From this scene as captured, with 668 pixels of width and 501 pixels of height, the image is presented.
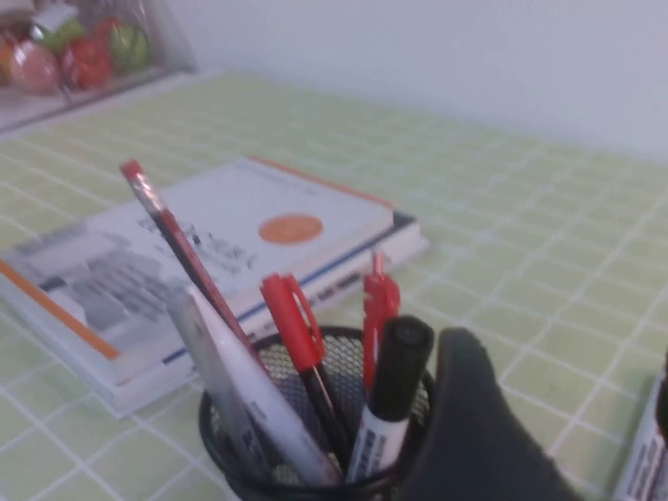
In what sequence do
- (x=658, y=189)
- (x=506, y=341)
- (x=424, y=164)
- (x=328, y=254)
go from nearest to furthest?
(x=506, y=341) < (x=328, y=254) < (x=658, y=189) < (x=424, y=164)

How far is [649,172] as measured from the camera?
644 mm

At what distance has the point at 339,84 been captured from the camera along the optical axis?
2.986 feet

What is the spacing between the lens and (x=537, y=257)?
515mm

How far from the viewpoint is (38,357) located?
0.430m

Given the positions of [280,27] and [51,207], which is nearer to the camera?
[51,207]

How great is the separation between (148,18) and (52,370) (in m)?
0.885

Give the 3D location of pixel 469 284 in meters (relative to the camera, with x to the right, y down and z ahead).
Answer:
(0.110, 0.021, 0.485)

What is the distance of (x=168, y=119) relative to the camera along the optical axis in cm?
85.8

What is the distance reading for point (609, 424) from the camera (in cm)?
35.8

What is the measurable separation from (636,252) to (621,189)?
0.121 m

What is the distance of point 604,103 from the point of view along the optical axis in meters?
0.676

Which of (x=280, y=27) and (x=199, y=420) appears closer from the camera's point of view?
(x=199, y=420)

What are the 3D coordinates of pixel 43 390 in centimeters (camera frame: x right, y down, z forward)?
(-17.8, 8.4, 40.1)

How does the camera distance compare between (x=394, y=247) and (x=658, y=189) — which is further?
(x=658, y=189)

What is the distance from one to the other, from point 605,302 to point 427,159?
0.971 ft

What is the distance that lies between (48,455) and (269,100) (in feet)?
2.155

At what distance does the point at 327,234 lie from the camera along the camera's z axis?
0.486 m

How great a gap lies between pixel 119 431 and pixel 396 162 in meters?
0.436

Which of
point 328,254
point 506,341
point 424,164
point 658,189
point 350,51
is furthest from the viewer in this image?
point 350,51

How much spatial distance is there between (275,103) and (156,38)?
1.248ft

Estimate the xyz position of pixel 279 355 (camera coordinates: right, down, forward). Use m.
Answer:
(-0.020, 0.043, 0.274)

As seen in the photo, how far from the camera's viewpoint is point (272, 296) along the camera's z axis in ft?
0.869
